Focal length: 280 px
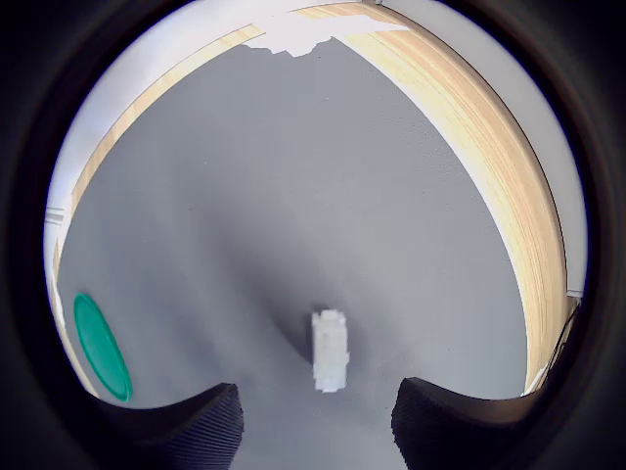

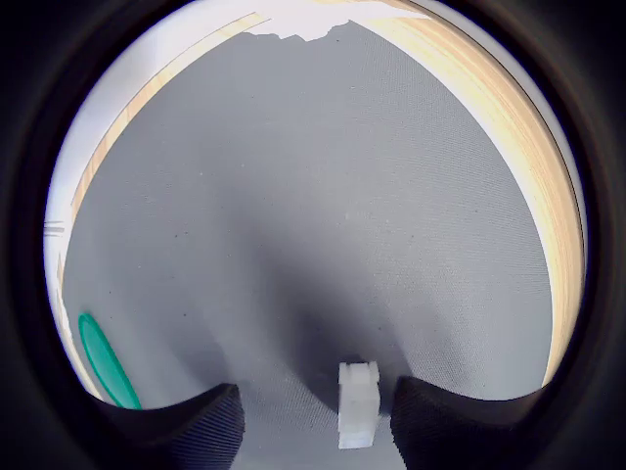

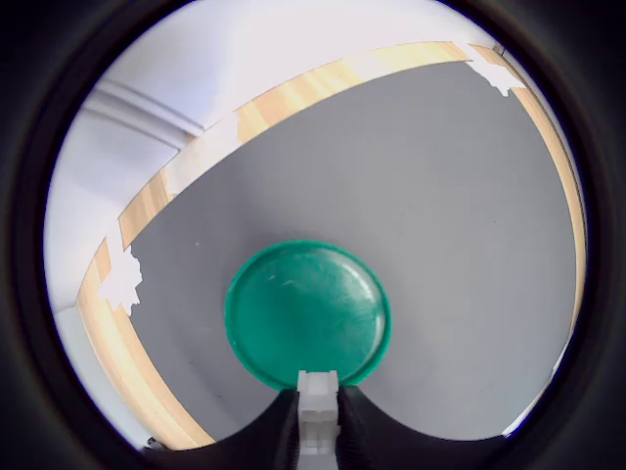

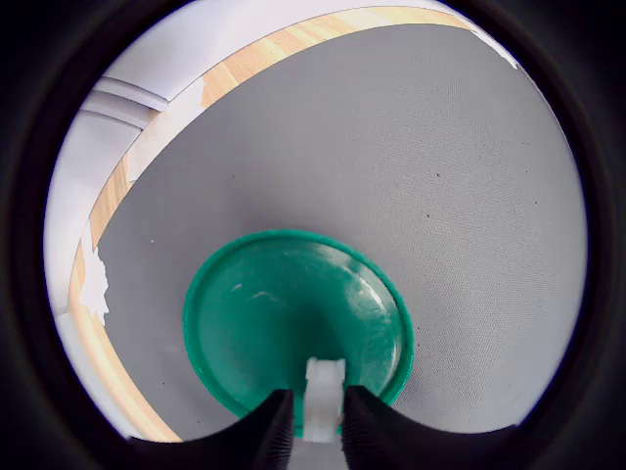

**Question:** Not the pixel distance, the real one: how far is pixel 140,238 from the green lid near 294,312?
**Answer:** Approx. 3.3 inches.

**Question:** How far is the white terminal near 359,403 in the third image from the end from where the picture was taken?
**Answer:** Approx. 2.3 inches.

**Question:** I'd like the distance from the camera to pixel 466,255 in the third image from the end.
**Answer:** Approx. 3.0 inches.

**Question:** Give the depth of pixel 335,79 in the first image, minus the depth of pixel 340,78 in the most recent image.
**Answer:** 1.0 inches.

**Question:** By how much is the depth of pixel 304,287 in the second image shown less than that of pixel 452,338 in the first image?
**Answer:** 0.9 inches.

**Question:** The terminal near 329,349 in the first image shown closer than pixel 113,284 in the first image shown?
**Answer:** Yes.

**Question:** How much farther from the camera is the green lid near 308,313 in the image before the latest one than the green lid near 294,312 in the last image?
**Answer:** 1.8 inches.

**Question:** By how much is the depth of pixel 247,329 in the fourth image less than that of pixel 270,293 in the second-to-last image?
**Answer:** 1.8 inches.

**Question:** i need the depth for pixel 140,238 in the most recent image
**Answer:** Approx. 4.1 inches.

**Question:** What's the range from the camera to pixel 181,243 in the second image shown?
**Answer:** Approx. 3.4 inches.

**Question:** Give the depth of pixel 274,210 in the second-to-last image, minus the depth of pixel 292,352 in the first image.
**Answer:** 1.5 inches.

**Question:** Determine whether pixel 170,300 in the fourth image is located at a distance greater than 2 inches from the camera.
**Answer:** Yes.

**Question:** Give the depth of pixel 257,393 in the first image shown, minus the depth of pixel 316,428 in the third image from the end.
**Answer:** 0.9 inches.

